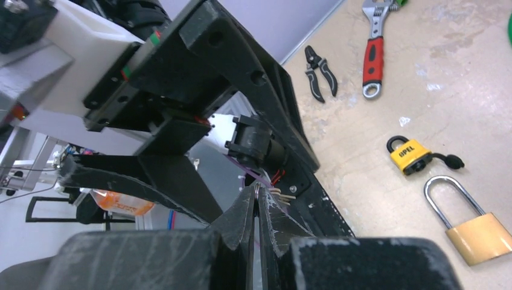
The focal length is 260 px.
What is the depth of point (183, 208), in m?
0.186
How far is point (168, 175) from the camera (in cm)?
19.4
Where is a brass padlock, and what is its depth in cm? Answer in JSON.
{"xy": [480, 238], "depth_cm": 31.1}
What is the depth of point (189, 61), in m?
0.142
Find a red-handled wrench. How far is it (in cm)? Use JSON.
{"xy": [375, 45], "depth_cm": 50.5}
